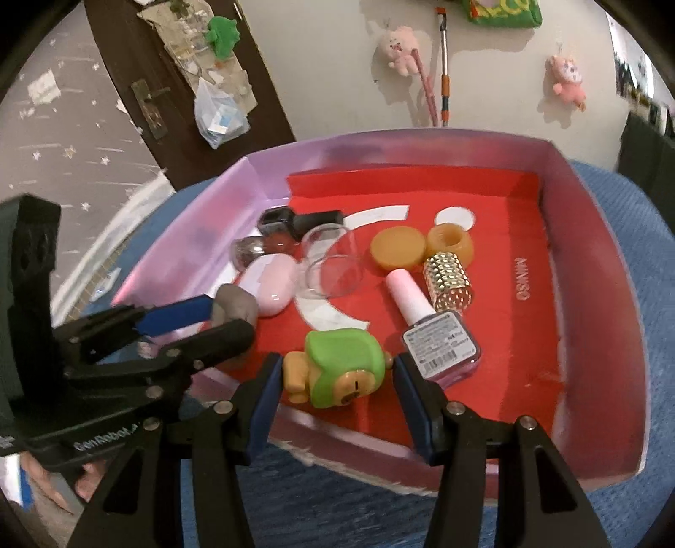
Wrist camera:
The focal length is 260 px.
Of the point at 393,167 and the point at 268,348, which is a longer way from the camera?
I think the point at 393,167.
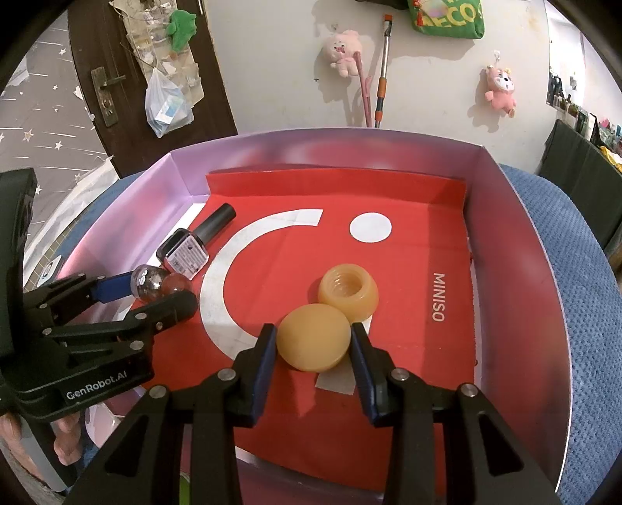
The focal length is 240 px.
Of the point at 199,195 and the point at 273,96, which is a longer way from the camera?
I think the point at 273,96.
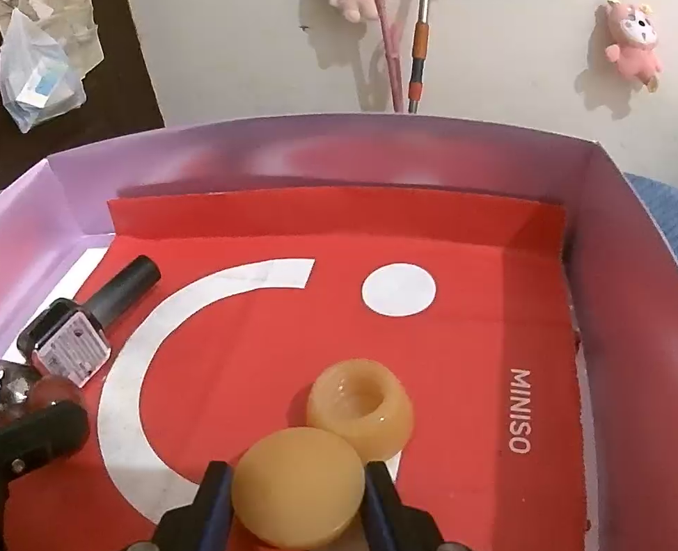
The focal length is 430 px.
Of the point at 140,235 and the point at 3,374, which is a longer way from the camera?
I think the point at 140,235.
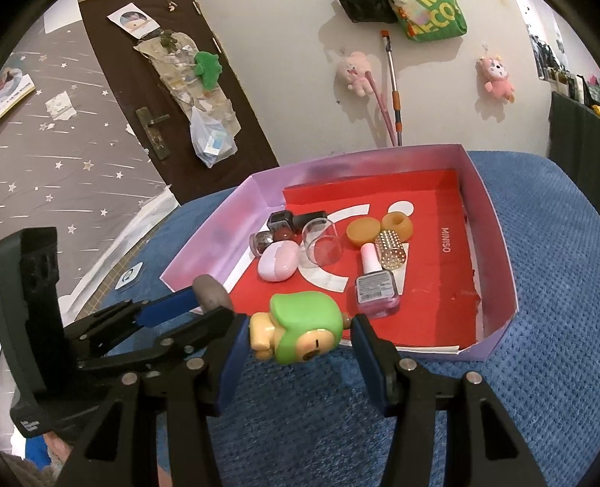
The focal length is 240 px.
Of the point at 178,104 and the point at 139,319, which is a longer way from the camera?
I think the point at 178,104.
